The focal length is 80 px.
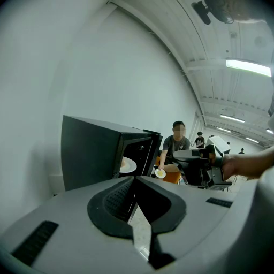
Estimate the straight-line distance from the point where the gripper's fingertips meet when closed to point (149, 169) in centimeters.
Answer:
46.4

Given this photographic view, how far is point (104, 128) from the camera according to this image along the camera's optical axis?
0.187 metres

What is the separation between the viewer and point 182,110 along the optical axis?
2178mm

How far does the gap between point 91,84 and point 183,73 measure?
7.986 feet

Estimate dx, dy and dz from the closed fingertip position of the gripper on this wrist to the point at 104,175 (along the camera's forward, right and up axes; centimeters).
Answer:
(8.4, -9.0, -5.1)

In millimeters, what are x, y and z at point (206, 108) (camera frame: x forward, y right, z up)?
(3450, 3753, 1497)

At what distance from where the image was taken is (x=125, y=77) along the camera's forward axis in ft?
2.886

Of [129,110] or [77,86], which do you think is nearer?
[77,86]

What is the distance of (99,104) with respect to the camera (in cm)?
79.6

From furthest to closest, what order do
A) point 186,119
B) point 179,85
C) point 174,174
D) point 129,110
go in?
point 186,119, point 179,85, point 174,174, point 129,110

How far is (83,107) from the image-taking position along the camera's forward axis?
699 mm

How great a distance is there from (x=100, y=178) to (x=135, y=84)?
115.9 cm

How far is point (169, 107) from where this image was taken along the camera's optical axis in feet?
5.501

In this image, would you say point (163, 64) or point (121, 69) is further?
point (163, 64)

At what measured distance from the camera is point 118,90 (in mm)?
884

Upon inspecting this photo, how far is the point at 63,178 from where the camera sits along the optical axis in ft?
1.167

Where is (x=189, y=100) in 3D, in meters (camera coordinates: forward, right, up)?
(2.383, 1.823, 1.241)

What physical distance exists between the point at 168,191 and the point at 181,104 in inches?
99.38

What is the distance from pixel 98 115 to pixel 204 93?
12.287ft

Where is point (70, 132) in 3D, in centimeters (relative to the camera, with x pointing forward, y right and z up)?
(26.7, -26.7, 2.0)

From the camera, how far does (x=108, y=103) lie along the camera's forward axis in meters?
0.862

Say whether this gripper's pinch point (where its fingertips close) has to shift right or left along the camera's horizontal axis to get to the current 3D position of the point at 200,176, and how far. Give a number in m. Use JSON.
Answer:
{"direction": "right", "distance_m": 0.189}

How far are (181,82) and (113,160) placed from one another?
2537 mm

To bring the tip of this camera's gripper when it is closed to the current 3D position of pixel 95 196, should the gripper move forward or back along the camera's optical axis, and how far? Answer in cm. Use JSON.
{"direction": "back", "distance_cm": 5.2}

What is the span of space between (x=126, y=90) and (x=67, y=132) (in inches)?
35.71

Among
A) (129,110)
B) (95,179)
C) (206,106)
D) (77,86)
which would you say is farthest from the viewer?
(206,106)

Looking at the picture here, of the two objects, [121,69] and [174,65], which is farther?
[174,65]
